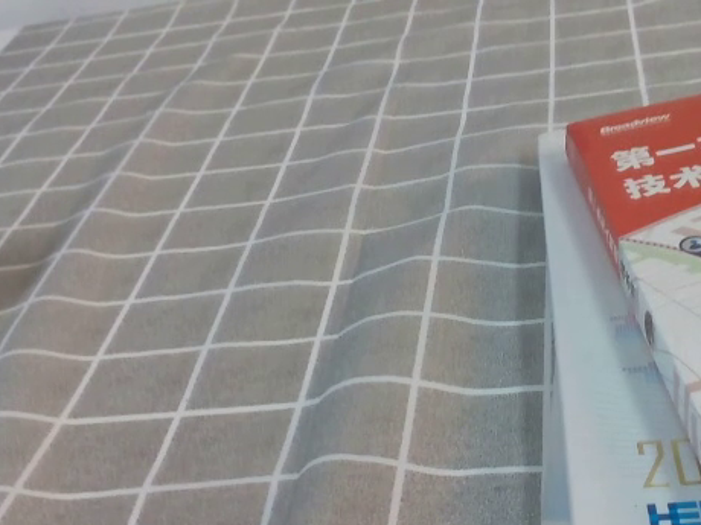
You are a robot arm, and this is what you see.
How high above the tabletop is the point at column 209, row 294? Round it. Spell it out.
Zero centimetres.
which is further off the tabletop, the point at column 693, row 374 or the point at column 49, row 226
The point at column 693, row 374.
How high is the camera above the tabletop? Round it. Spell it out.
Twenty-two centimetres.
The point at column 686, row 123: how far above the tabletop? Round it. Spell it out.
Three centimetres.
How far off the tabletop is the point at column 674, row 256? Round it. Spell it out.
Three centimetres.
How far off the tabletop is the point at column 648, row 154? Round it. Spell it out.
Three centimetres.
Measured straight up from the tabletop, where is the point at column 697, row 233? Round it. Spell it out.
Three centimetres.
